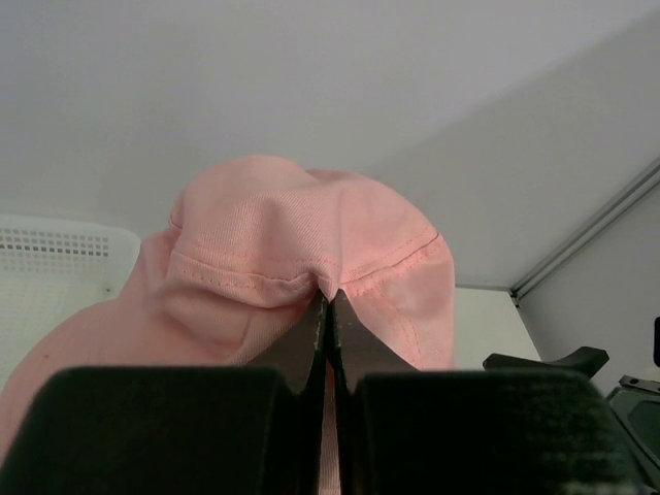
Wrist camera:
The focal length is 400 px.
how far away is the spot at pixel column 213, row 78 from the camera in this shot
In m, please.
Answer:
0.488 m
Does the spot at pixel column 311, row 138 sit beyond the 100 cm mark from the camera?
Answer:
No
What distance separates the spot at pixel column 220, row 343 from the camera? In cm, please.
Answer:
16.3 cm
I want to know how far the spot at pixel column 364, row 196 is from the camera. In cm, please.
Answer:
17.4 cm
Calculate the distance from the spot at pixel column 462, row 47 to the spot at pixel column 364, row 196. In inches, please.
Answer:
17.2 in
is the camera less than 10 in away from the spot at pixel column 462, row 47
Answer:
No
